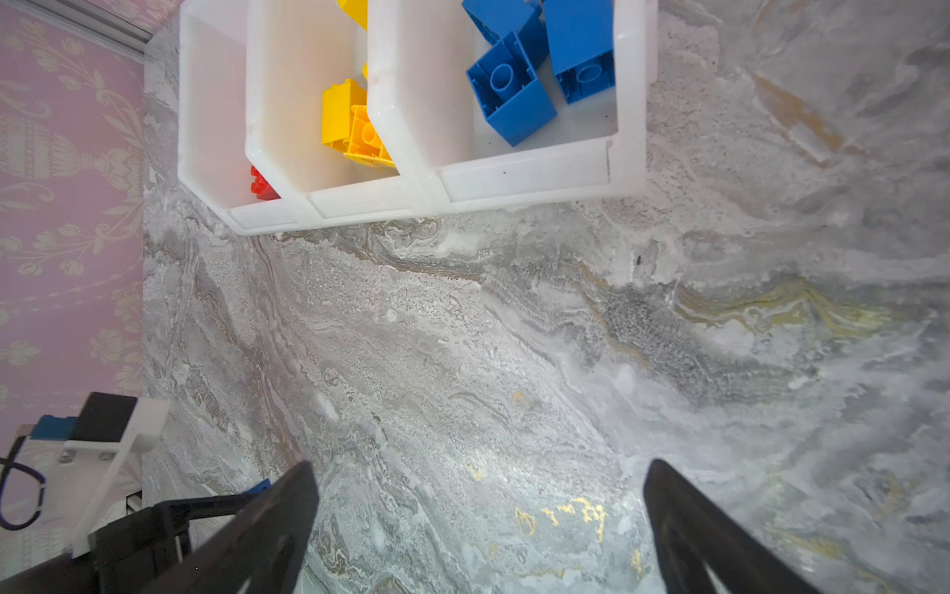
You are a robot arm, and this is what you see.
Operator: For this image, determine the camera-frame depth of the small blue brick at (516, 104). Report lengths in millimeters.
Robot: 174
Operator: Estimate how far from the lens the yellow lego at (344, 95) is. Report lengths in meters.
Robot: 0.248
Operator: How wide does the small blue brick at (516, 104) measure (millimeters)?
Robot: 35
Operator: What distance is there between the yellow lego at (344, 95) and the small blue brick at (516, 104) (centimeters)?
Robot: 14.7
